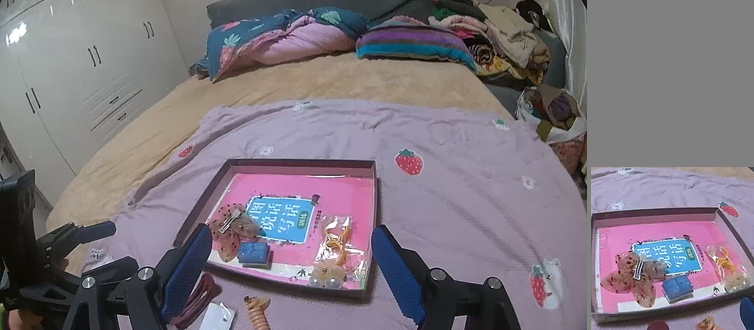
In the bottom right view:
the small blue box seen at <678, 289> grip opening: 0.047m
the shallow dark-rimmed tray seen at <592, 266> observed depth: 0.308m
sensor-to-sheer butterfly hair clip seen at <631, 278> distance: 0.287m
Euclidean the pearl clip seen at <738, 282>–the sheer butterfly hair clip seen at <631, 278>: 0.183m
